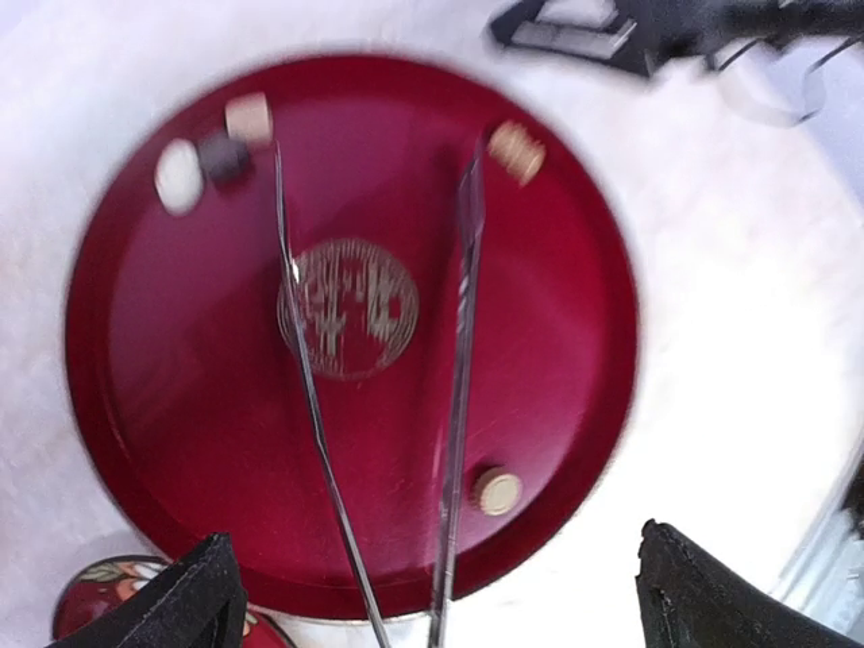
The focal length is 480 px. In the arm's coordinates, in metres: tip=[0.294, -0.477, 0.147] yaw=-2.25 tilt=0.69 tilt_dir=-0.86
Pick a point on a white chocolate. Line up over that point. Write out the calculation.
White chocolate: at (178, 178)
Where the gripper would land: (399, 490)
Offset right in the image ≈ -0.120 m
Offset up in the image ≈ 0.159 m
Image right, in the arm's axes = (cos(yaw), sin(yaw)) = (cos(-2.25), sin(-2.25)) = (-0.628, -0.778)
Image up, in the arm's axes = (-sin(yaw), cos(yaw)) = (0.778, -0.628)
Move = offset right × image right + offset up × image up = -0.120 × (-0.628, -0.778) + 0.159 × (0.778, -0.628) = (0.199, -0.006) m
Target = tip + move = (0.294, -0.477) + (0.199, -0.006) = (0.493, -0.483) m
Length of the move = √(0.199² + (-0.006)²) = 0.199 m
Lined up already (within 0.02 m)? 0.199 ≥ 0.02, so no
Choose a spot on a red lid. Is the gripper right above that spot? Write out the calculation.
Red lid: at (184, 378)
Where the gripper would land: (399, 490)
Offset right in the image ≈ -0.109 m
Offset up in the image ≈ 0.054 m
Image right, in the arm's axes = (cos(yaw), sin(yaw)) = (cos(-2.25), sin(-2.25)) = (-0.628, -0.778)
Image up, in the arm's axes = (-sin(yaw), cos(yaw)) = (0.778, -0.628)
Move = offset right × image right + offset up × image up = -0.109 × (-0.628, -0.778) + 0.054 × (0.778, -0.628) = (0.110, 0.051) m
Target = tip + move = (0.294, -0.477) + (0.110, 0.051) = (0.404, -0.426) m
Length of the move = √(0.110² + 0.051²) = 0.121 m
Lined up (within 0.02 m)? 0.121 ≥ 0.02, so no
